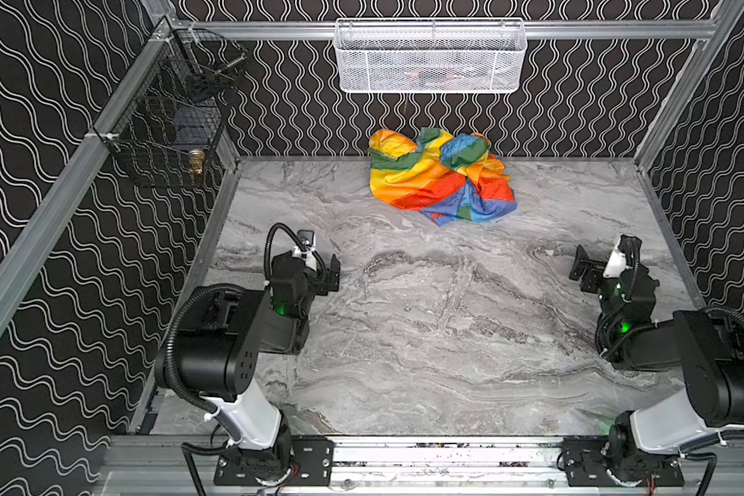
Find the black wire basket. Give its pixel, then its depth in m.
(164, 135), 0.941 m
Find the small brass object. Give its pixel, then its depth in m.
(196, 155), 0.829 m
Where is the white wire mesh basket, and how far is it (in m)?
(427, 58), 0.616 m
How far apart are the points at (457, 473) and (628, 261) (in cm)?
53.2
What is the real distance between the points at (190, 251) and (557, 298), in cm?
87.5
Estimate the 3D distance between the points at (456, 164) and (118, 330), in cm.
80.6
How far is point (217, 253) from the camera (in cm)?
103.1
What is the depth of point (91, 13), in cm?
73.1
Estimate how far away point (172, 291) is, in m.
0.984
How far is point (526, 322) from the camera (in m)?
0.924
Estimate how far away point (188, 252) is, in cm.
104.2
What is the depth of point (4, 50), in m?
0.566
